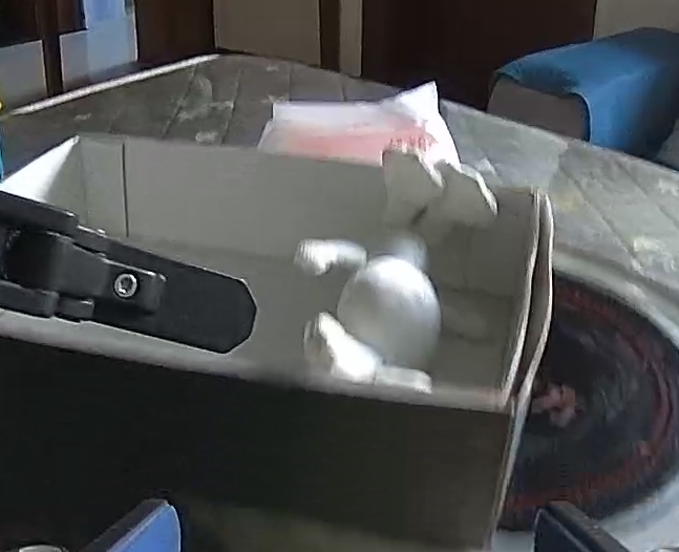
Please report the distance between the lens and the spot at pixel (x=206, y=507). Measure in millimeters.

302 mm.

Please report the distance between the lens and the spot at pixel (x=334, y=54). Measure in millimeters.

2810 mm.

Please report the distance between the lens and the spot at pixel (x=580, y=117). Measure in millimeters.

1354 mm.

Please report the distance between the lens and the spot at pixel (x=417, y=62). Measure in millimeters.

2738 mm.

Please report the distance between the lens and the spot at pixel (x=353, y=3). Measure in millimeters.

2661 mm.

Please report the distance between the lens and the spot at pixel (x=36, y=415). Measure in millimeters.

309 mm.

